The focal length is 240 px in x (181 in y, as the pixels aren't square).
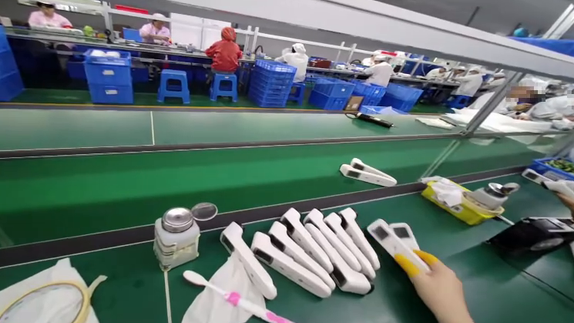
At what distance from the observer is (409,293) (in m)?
0.460

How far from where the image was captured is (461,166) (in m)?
1.670

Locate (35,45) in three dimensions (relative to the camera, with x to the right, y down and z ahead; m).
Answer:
(-3.700, -2.237, 2.871)

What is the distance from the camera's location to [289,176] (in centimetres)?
68.0

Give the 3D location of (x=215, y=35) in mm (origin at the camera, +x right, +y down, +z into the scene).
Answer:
(-1361, -3195, 4097)

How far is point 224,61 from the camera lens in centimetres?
296.7

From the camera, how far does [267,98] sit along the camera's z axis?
11.452 feet

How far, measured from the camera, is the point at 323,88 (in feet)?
12.264

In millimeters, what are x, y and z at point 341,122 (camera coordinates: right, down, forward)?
(313, -312, 1433)

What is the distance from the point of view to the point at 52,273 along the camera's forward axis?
12.90 inches

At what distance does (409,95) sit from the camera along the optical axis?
4.871 metres

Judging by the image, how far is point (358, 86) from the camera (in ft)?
13.742

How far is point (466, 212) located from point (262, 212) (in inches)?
20.02
